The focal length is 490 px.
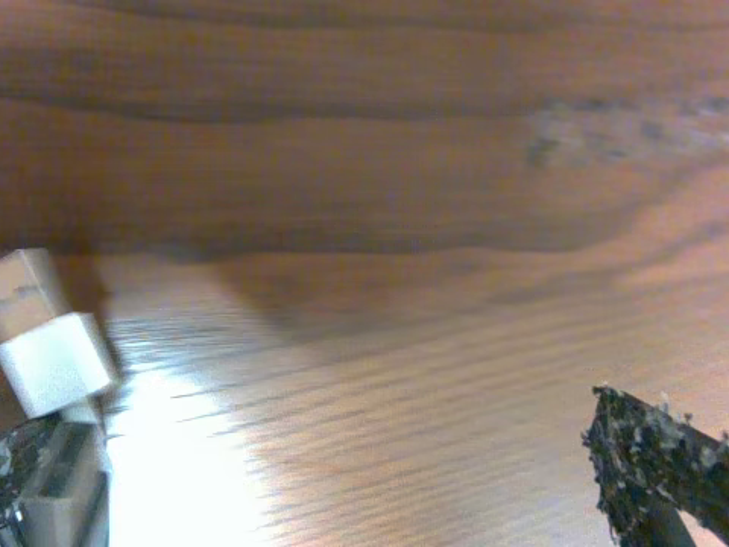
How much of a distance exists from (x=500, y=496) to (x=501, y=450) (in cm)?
1.7

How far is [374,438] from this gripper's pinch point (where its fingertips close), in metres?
0.04

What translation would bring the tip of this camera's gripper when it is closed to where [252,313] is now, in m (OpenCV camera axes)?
(-0.018, -0.026, 0.009)

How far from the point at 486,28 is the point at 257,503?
12.2cm

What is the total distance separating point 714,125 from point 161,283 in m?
0.16

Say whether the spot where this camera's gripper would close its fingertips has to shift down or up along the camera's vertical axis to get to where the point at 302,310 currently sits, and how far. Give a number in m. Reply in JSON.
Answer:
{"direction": "up", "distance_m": 0.026}

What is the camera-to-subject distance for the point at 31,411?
89 mm

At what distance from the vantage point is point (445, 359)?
0.430 feet

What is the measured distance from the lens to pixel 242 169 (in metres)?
0.10

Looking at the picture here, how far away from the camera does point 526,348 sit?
0.470 feet

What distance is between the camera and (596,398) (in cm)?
16.3

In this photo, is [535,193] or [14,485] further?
[535,193]

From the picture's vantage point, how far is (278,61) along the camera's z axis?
0.304 feet

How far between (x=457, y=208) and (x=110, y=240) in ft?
0.25

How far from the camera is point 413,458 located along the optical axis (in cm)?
13.6

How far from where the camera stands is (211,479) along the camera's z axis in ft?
0.36

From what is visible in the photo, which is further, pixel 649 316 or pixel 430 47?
pixel 649 316

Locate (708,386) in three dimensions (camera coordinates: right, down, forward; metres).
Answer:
(0.129, 0.043, 0.192)

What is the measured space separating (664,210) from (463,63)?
86 millimetres

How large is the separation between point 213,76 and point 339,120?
0.03m

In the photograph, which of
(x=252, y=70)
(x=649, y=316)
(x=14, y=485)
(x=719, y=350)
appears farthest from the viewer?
(x=719, y=350)

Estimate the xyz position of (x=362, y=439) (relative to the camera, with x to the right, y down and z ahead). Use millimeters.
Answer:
(-1, 42, 126)

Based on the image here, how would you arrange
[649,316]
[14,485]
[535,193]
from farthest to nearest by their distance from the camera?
1. [649,316]
2. [535,193]
3. [14,485]

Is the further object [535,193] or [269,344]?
[535,193]

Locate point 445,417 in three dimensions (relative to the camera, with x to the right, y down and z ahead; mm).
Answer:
(22, 39, 137)

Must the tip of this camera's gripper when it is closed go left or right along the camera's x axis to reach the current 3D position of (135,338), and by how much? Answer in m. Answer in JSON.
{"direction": "left", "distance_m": 0.039}

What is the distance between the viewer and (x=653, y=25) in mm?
131
